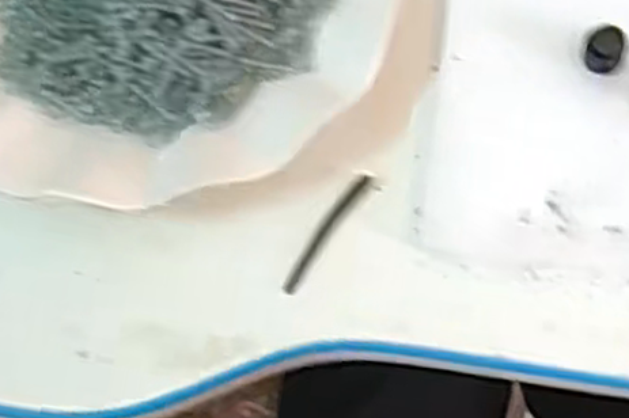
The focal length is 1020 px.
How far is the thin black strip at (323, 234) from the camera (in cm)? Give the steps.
Edge pixels: (371, 175), (283, 292)
Real size ≈ 5.4 cm
Size in pixels = √((371 − 283)² + (292 − 175)²) = 146 px
Distance = focal length × real size / size in pixels = 1020 × 5.4 / 146 = 37.7 cm
